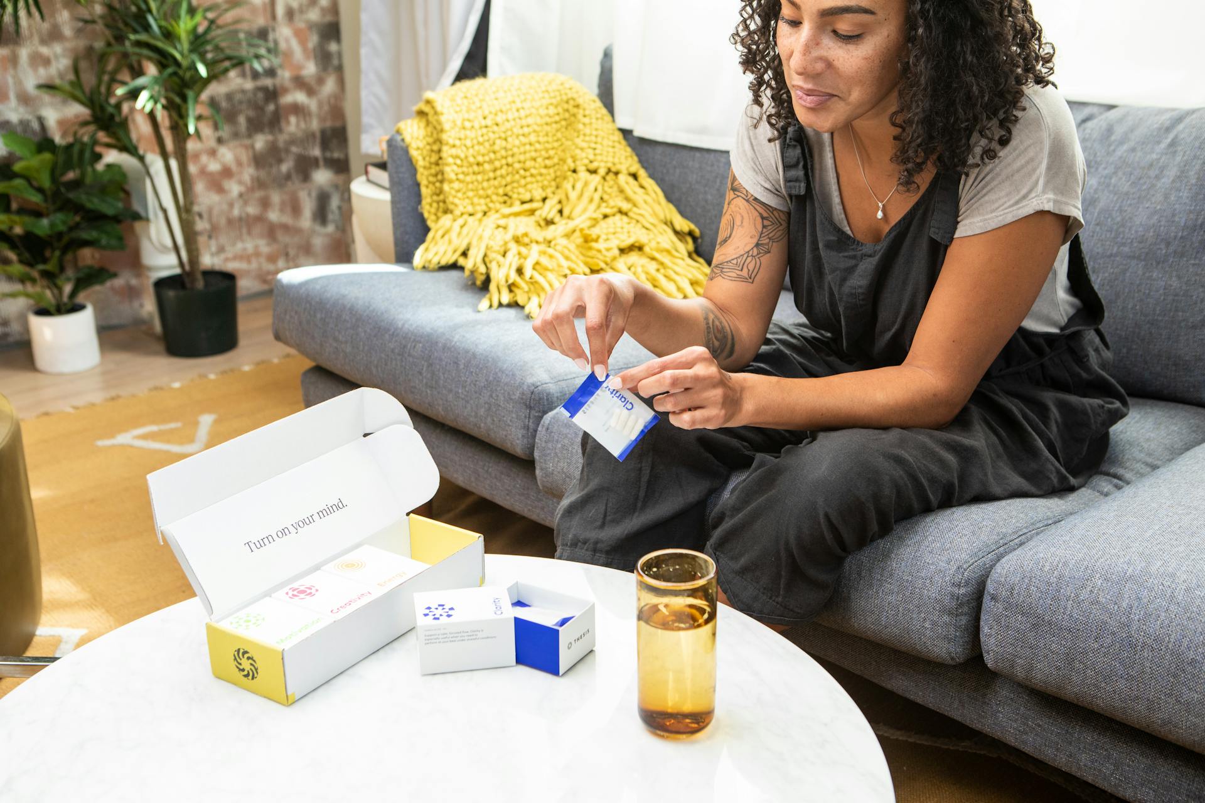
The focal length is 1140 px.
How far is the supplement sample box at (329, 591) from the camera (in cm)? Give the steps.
Endpoints: (272, 596), (374, 597)
Actual size ≈ 8.8 cm
Apparent size = sqrt((374 - 272)^2 + (597 - 596)^2) = 102 px
Distance = focal length * actual size / apparent size = 1140 * 8.8 / 102 = 98.4 cm
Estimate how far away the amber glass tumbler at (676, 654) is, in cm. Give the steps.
Endpoints: (675, 548), (679, 737)
Actual size ≈ 13.9 cm
Apparent size = sqrt((679 - 675)^2 + (737 - 548)^2) = 189 px
Distance = focal length * actual size / apparent size = 1140 * 13.9 / 189 = 83.8 cm
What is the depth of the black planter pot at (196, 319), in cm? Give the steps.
Endpoints: (205, 270), (205, 356)
Actual size ≈ 22.9 cm
Apparent size = 356 - 270 = 86 px
Distance = focal length * actual size / apparent size = 1140 * 22.9 / 86 = 303.6 cm
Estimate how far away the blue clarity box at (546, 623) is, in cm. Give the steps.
Endpoints: (551, 590), (551, 674)
Actual size ≈ 6.9 cm
Apparent size = 674 - 590 = 84 px
Distance = focal length * actual size / apparent size = 1140 * 6.9 / 84 = 93.6 cm
